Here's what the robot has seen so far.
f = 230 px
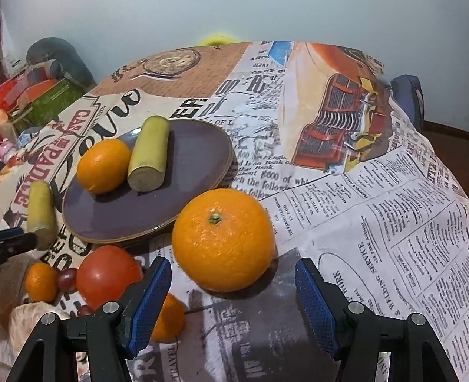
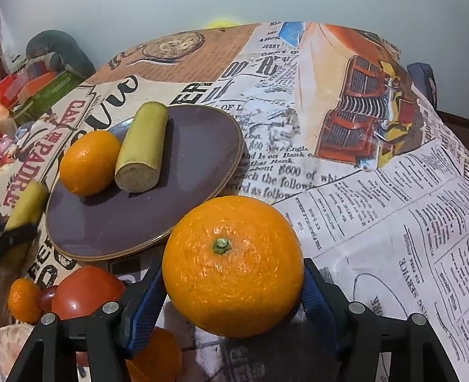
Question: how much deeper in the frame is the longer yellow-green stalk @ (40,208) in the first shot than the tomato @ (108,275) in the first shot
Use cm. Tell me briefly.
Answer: 6.9 centimeters more distance.

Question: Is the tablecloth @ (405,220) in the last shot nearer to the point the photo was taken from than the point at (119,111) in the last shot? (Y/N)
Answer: Y

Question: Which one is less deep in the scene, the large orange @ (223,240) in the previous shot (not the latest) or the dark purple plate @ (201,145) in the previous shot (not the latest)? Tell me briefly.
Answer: The large orange is nearer the lens.

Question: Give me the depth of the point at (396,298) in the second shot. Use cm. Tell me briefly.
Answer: About 9.5 centimeters from the camera.

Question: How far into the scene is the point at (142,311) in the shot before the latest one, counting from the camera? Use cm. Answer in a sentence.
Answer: The camera is 6.9 centimeters from the point at (142,311) in the shot before the latest one.

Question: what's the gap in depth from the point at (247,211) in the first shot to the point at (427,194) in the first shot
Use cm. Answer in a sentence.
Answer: The point at (427,194) in the first shot sits 2.5 centimeters further back.

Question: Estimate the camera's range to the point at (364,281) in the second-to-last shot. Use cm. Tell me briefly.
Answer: Its depth is about 13.1 centimeters.

